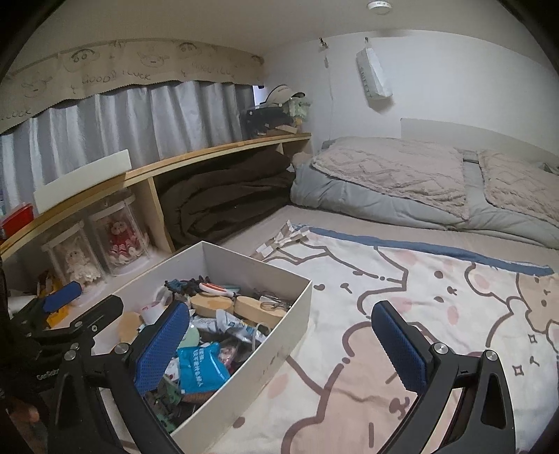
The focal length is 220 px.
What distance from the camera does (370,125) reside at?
1.01 metres

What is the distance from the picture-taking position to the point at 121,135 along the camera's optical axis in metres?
0.62

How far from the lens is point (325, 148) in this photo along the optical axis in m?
1.21

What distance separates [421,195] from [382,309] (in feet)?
2.59

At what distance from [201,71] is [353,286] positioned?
3.847 feet

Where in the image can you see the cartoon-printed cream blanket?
(405, 312)

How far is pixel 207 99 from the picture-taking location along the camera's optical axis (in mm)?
903

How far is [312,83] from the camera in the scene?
3.437 feet

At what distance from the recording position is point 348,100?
1.00 metres

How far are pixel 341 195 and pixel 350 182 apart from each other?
6.5cm

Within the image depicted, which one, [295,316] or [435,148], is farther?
[435,148]

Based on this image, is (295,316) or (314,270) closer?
(295,316)

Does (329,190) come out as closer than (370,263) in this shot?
No

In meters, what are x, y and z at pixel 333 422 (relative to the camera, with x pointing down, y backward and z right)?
(0.236, -0.201, 0.068)

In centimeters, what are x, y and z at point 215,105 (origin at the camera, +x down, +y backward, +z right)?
(-72.6, -95.9, -35.1)

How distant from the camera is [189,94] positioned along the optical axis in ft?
2.64

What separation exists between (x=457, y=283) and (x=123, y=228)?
3.100ft

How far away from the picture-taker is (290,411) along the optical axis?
224 millimetres
